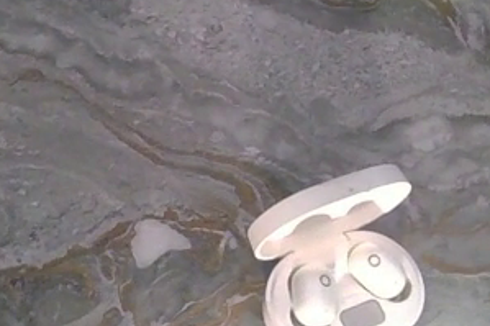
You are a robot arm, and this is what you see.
**Question:** Which would use up less space in a suitcase: the white oval plastic charging case @ 308,231 or the small whitish plastic earbud @ 371,267? Format: JSON
**Answer:** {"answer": "the small whitish plastic earbud"}

**Question:** Would placing the white oval plastic charging case @ 308,231 require more free space than placing the small whitish plastic earbud @ 371,267? Format: JSON
**Answer:** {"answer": "yes"}

